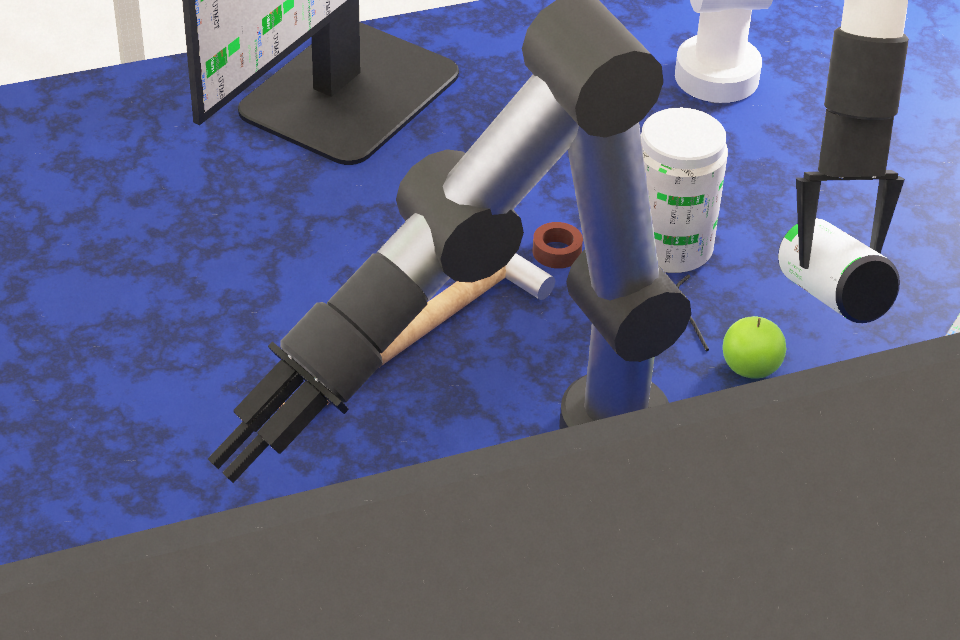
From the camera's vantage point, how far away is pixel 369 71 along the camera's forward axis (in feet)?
7.15

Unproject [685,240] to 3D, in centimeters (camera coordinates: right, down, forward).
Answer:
(20.5, -7.9, 192.6)

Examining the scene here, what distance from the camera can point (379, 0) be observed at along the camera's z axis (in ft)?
12.49

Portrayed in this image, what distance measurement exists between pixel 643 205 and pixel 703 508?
42.9cm

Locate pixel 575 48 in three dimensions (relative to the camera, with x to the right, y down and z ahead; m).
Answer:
(0.071, -0.203, 1.443)

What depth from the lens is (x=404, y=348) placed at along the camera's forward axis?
1.86m

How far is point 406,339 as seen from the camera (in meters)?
1.85

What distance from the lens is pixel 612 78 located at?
1.44 metres

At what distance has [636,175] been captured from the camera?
154.3 centimetres

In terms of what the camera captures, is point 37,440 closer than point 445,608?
No

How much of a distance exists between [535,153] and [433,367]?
1.293 feet

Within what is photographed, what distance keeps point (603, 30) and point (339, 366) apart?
0.34 m

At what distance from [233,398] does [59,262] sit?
0.875 ft

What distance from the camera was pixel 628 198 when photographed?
1.55 m

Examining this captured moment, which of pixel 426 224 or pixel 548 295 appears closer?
pixel 426 224

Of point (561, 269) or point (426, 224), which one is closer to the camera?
point (426, 224)

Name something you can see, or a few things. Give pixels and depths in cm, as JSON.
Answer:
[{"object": "jar", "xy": [684, 184], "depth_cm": 187.6}]

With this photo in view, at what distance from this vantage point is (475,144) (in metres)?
1.56
